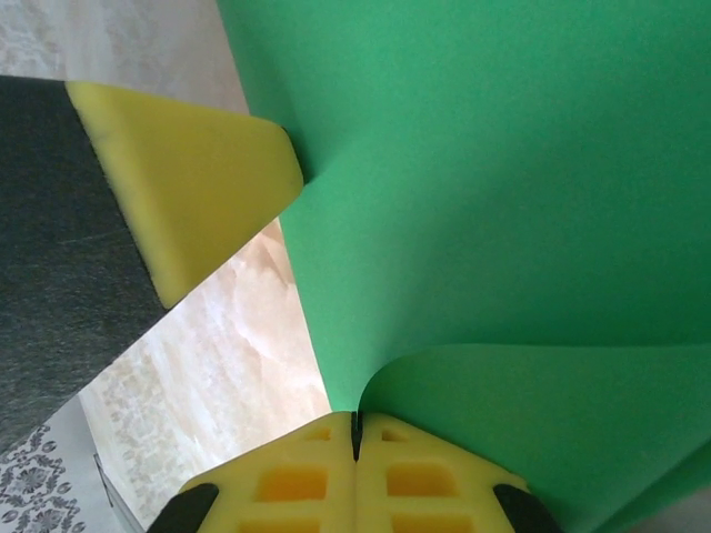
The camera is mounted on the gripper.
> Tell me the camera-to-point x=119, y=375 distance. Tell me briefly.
The estimated depth of point x=119, y=375 from the camera is 30.4 centimetres.
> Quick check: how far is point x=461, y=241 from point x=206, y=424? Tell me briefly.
The vector from point x=461, y=241 to point x=206, y=424 has a length of 16.7 centimetres.
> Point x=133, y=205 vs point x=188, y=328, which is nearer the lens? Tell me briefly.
In the comparison between point x=133, y=205 and point x=188, y=328, the closer to the camera is point x=133, y=205.
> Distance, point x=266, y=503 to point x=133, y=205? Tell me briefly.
The distance from point x=266, y=503 to point x=133, y=205 is 4.6 centimetres.
